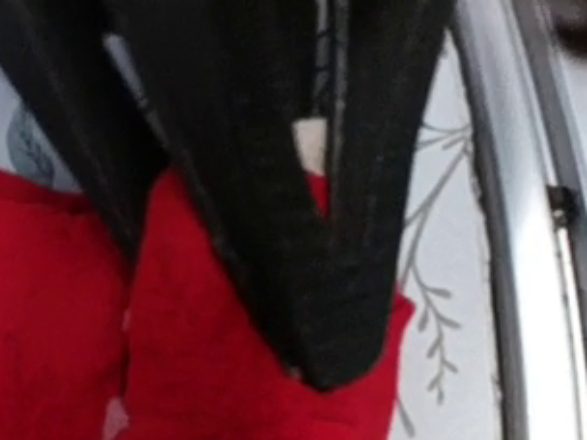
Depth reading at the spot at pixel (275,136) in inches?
about 2.8 in

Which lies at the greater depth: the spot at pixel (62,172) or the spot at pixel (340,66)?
the spot at pixel (62,172)

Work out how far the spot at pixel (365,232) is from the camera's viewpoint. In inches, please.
about 3.4 in

